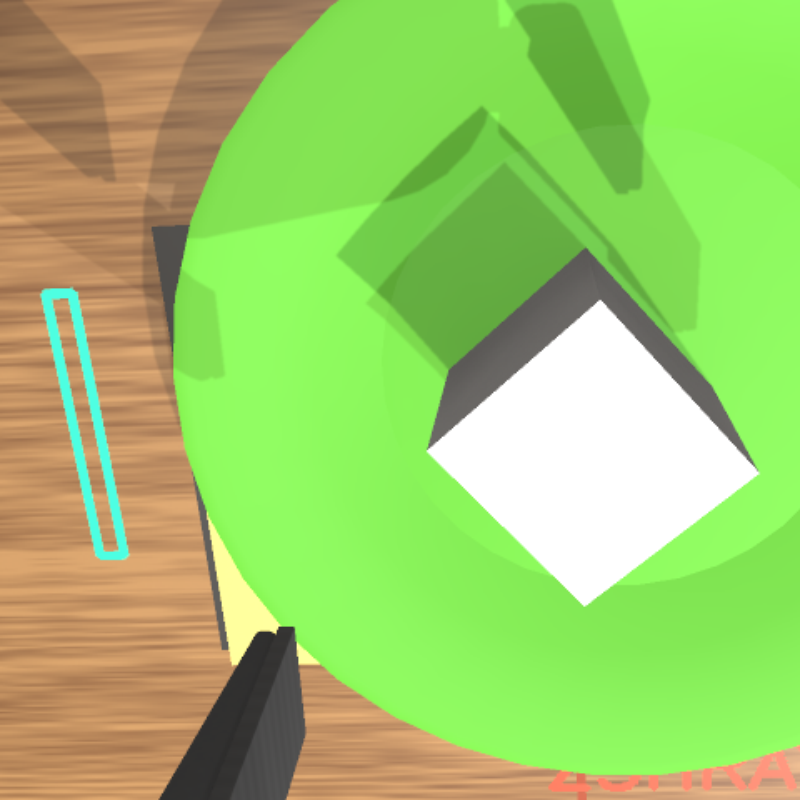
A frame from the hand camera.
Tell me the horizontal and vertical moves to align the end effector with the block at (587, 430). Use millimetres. Left: 4 mm; up: 17 mm.
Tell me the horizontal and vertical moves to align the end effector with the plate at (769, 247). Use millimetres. Right: 34 mm; up: 39 mm.
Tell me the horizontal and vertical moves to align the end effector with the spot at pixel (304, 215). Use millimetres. Left: 56 mm; up: 46 mm.
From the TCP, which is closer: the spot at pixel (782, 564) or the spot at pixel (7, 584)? The spot at pixel (782, 564).
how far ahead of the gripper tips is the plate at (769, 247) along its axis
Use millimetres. Approximately 85 mm.
